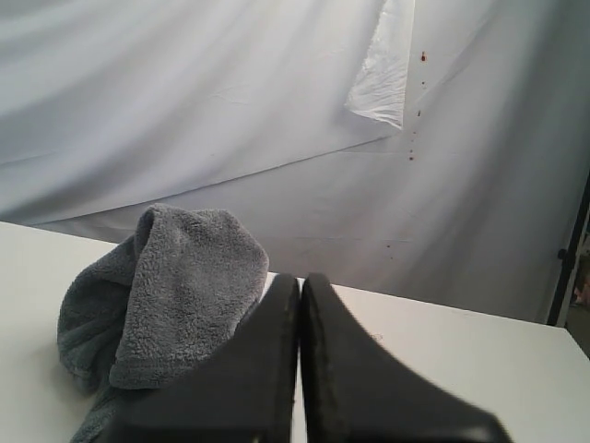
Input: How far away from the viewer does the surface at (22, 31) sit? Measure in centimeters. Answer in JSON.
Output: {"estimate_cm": 118}
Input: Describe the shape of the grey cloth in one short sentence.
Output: It is crumpled into an uneven, folded heap with one part standing up.
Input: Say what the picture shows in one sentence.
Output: A crumpled grey cloth lies on a pale table in front of a hanging white sheet, with dark gripper parts in the foreground.
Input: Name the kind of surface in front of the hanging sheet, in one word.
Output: Table
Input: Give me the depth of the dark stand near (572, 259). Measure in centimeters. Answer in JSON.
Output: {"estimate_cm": 115}
